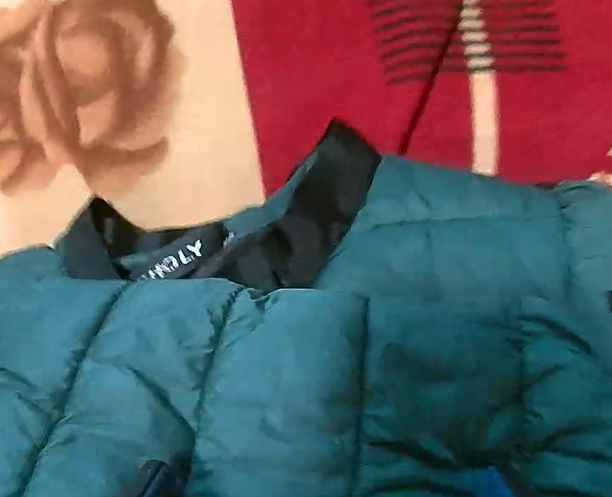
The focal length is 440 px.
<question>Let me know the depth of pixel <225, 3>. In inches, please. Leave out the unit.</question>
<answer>8.6</answer>
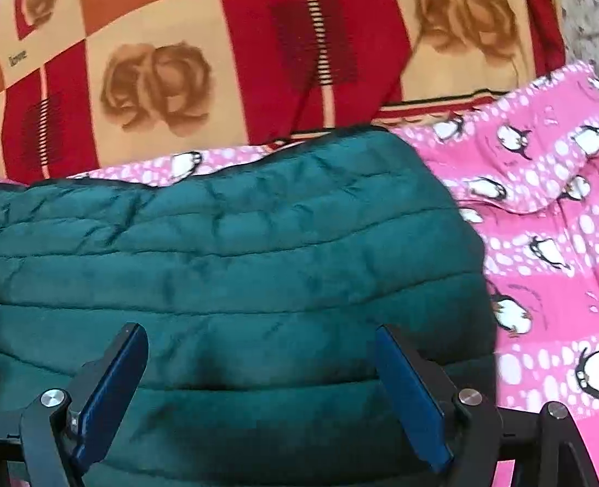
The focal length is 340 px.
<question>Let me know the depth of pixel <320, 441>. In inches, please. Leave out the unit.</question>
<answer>4.9</answer>
